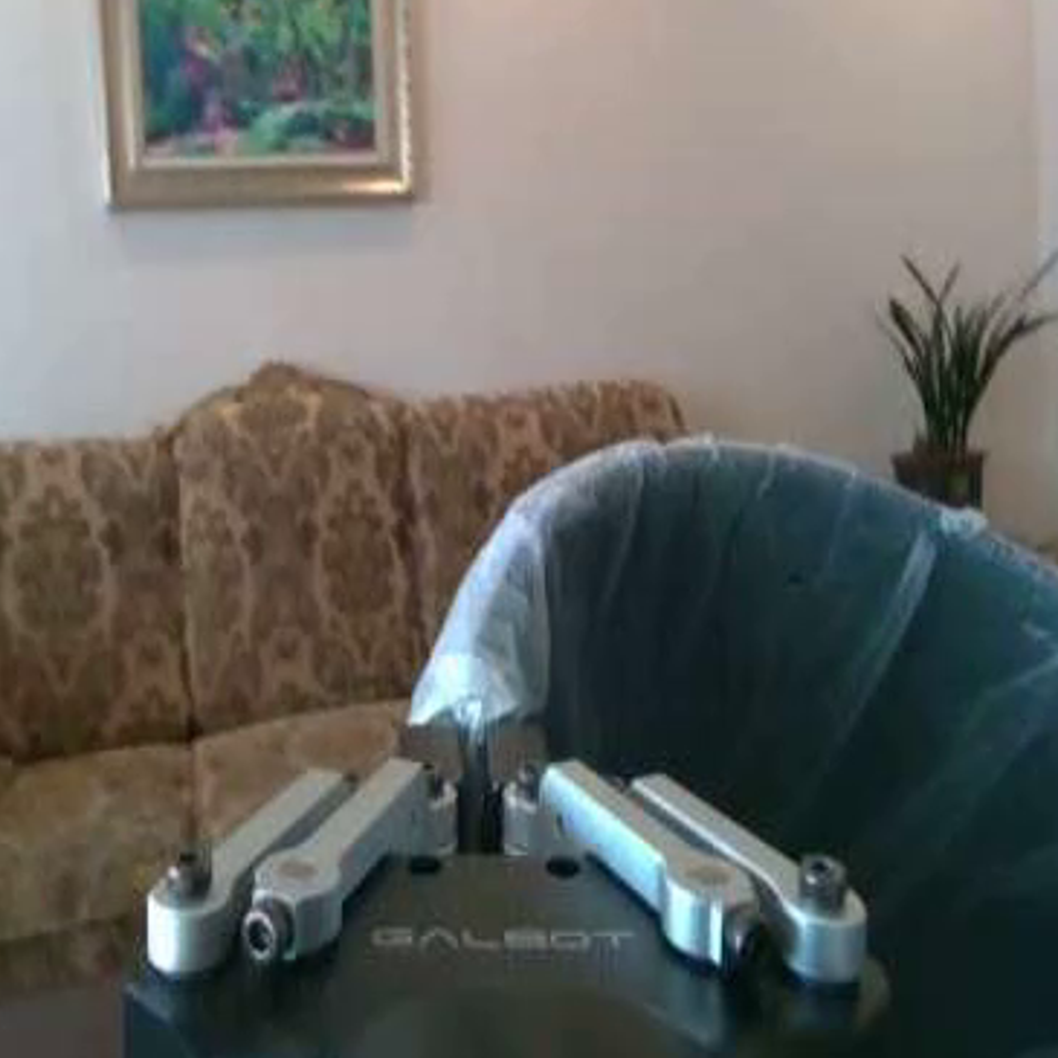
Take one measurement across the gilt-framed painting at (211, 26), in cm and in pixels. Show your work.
Actual span ≈ 77.3 cm
Edge pixels: (102, 31), (403, 20)
Span in the image = √((403 − 102)² + (31 − 20)²) = 301 px
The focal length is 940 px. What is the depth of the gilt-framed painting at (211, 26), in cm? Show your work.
Depth = focal length × actual span ÷ span in the image = 940 × 77.3 ÷ 301 = 241.4 cm
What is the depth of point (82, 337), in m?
2.333
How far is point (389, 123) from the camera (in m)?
2.540
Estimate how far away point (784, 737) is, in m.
0.303
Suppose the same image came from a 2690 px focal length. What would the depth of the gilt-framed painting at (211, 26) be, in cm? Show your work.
Depth = focal length × actual span ÷ span in the image = 2690 × 77.3 ÷ 301 = 690.8 cm
